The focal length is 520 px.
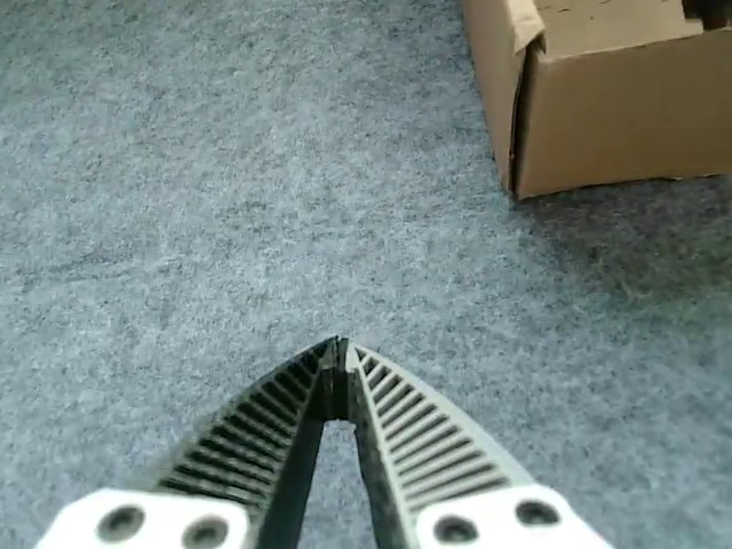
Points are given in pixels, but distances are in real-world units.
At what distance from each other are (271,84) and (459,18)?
81 mm

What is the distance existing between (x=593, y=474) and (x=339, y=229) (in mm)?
106

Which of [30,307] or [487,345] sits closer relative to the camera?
[487,345]

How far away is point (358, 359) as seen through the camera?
0.388 ft

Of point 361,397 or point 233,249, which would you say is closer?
point 361,397

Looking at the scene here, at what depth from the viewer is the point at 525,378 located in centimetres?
14.7

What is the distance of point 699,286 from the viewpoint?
14.8 cm

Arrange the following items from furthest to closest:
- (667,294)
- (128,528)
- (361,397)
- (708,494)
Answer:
(667,294), (708,494), (361,397), (128,528)

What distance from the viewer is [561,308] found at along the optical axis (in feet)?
0.501

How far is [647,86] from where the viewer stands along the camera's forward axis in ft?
0.399

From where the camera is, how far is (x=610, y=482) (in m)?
0.133

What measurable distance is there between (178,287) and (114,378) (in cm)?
3.6

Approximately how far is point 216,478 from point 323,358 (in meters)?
0.043

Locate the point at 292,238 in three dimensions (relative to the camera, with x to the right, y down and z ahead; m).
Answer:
(-0.026, -0.013, 0.182)

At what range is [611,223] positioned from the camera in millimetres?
160

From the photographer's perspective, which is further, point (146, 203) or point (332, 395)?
point (146, 203)

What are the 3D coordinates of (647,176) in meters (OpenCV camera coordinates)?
(0.087, -0.030, 0.159)

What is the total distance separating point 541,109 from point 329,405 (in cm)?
8.8

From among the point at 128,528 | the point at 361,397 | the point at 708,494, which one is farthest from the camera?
the point at 708,494

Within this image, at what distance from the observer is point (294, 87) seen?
0.211 metres

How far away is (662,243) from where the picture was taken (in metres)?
0.155

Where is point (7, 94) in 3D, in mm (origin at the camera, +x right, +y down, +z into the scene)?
(-173, -87, 248)

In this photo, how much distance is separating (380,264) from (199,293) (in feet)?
0.211
